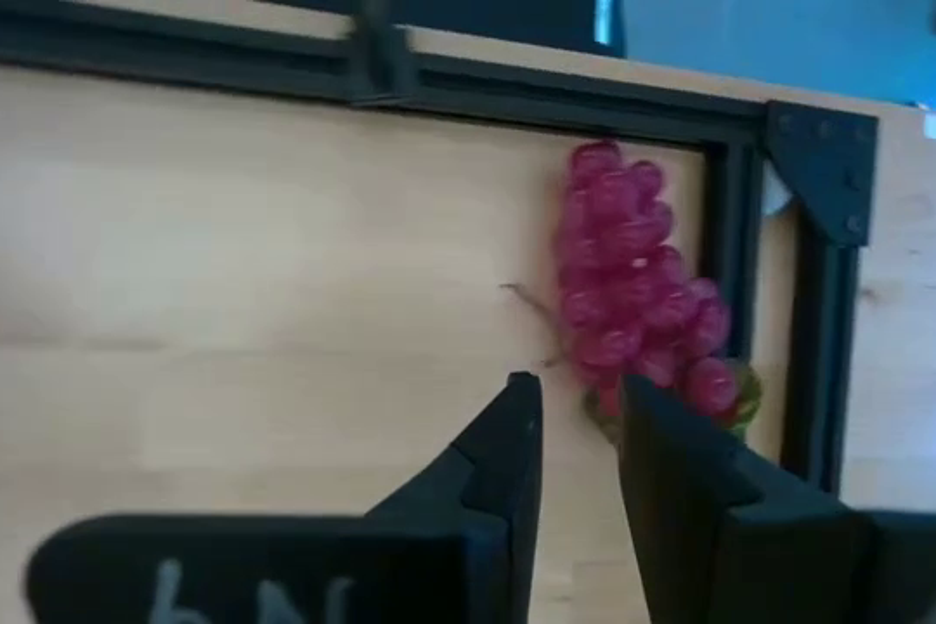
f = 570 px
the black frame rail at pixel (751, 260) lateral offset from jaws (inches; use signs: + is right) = 4
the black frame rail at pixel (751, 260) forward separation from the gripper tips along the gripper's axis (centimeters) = 15
